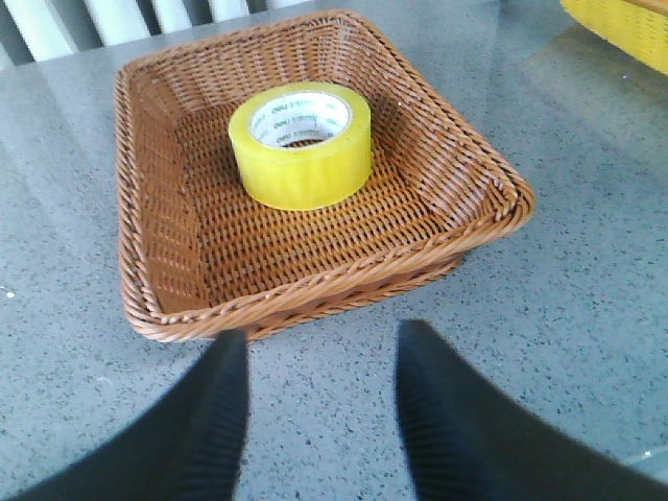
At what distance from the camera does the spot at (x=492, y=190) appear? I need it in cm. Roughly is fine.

About 32 cm from the camera.

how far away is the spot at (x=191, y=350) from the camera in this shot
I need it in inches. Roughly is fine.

Depth: 13 in.

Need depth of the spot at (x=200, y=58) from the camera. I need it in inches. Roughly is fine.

20 in, roughly.

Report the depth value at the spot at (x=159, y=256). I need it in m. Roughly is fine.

Its depth is about 0.32 m.

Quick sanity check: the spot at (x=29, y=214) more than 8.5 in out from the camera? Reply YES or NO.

YES

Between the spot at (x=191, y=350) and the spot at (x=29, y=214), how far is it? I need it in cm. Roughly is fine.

I get 22 cm.

